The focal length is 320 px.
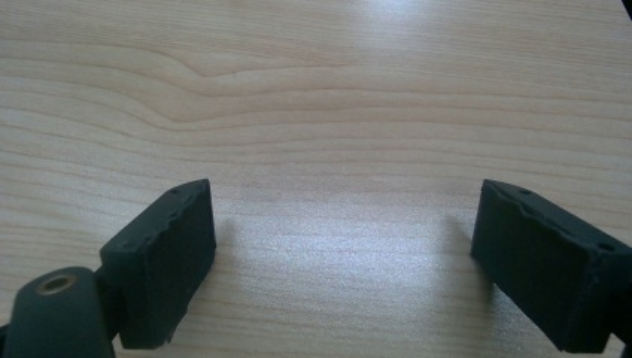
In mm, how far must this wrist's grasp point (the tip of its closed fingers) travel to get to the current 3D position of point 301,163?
21

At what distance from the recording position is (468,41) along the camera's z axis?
148 mm

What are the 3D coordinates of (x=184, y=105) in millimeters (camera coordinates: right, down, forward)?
(-53, -30, 131)

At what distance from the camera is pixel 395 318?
0.09 metres

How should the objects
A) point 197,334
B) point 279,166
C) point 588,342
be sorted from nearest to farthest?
point 588,342 < point 197,334 < point 279,166

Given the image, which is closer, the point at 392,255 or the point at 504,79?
the point at 392,255

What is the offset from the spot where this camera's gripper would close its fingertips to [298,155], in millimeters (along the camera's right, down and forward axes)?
(-15, -17, 7)

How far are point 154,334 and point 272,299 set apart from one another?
3.7cm

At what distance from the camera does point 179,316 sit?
0.246ft

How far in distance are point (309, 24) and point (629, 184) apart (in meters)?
0.14

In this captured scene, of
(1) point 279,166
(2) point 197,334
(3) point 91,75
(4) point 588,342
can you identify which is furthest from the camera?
(3) point 91,75

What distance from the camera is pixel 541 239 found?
0.07m

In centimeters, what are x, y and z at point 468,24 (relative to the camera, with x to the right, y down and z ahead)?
(7.4, -7.4, 15.3)

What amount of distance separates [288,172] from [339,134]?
0.081 feet

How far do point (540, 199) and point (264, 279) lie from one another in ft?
0.25

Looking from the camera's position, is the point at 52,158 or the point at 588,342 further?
the point at 52,158

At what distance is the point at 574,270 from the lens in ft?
0.20

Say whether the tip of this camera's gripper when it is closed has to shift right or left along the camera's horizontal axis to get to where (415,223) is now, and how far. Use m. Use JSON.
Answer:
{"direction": "right", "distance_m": 0.024}

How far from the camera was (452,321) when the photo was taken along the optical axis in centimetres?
9.3

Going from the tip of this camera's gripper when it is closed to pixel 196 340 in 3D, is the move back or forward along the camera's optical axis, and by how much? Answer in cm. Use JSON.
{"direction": "back", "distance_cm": 2.1}

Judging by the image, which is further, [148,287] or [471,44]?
[471,44]

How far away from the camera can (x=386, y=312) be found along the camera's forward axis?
0.10 meters

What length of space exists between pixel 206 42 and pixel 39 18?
86mm

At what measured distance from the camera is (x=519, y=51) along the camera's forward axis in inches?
5.70

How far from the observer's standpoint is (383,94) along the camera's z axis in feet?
0.44

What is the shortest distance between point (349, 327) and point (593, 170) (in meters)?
0.10

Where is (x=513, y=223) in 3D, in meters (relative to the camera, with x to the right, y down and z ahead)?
(0.046, 0.010, 0.075)
